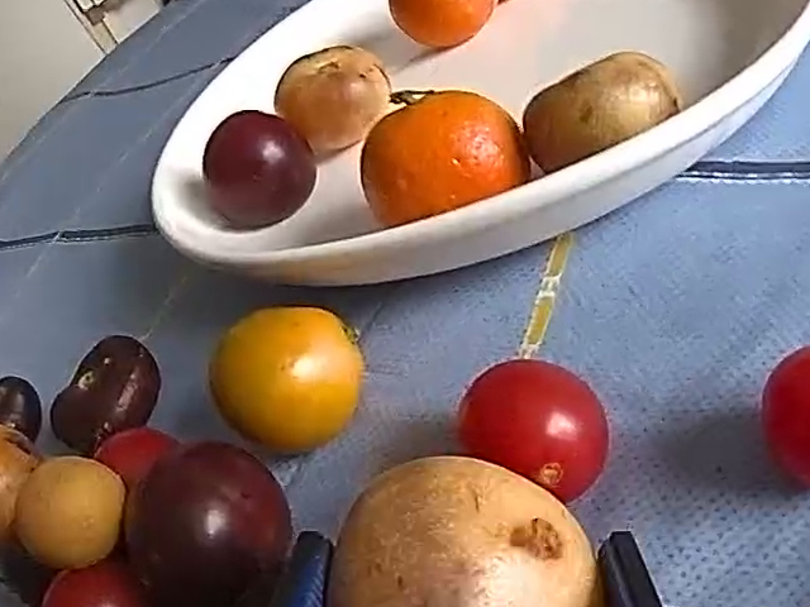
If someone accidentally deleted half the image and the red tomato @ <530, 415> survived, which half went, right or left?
left
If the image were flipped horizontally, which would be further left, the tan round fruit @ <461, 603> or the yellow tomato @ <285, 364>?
the tan round fruit
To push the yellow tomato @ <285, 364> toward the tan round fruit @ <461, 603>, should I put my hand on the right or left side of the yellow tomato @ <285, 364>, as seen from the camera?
left
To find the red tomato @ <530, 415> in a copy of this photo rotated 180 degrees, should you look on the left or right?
left
